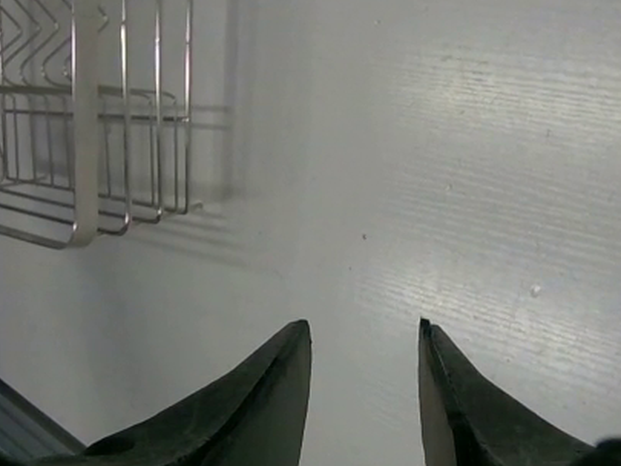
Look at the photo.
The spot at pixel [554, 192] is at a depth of 27.9 centimeters.
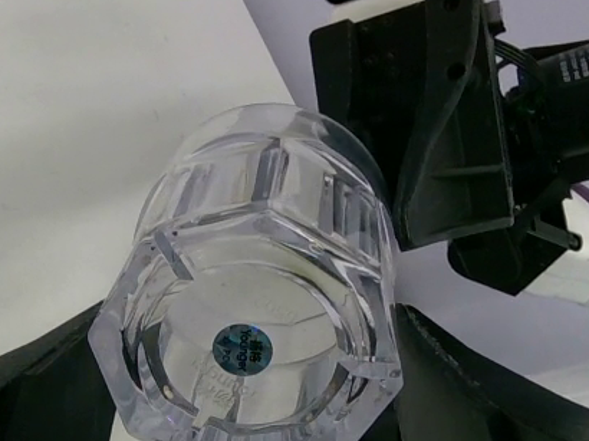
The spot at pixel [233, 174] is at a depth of 12.7 centimeters.
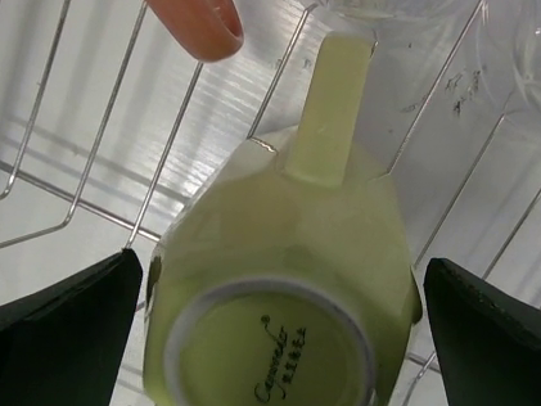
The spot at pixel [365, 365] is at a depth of 10.6 centimeters.
